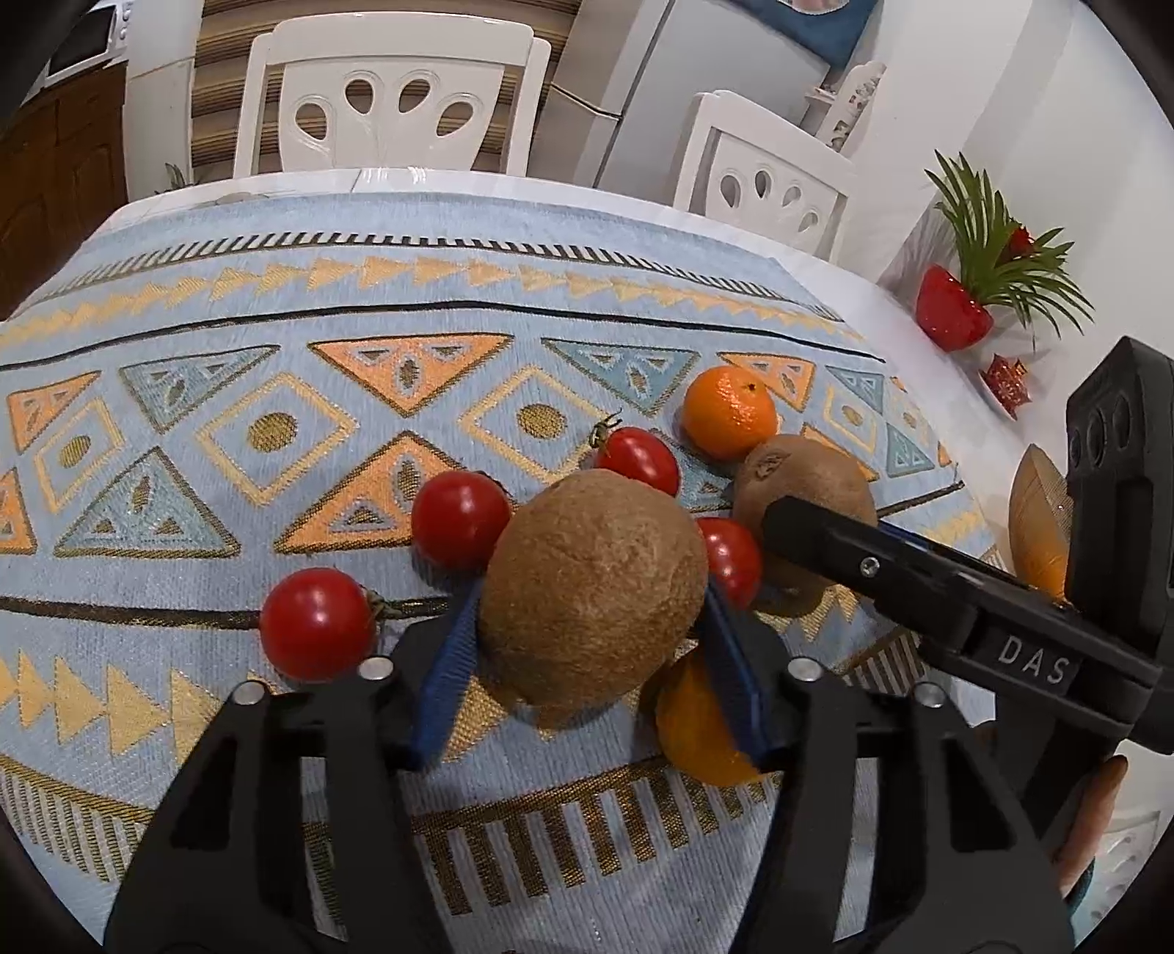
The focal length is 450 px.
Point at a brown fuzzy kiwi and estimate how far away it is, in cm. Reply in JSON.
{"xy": [593, 591], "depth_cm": 8.9}
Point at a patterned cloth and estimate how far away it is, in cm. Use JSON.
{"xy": [234, 392], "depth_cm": 12.9}
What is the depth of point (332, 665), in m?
0.09
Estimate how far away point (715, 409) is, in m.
0.17
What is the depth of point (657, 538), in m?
0.10
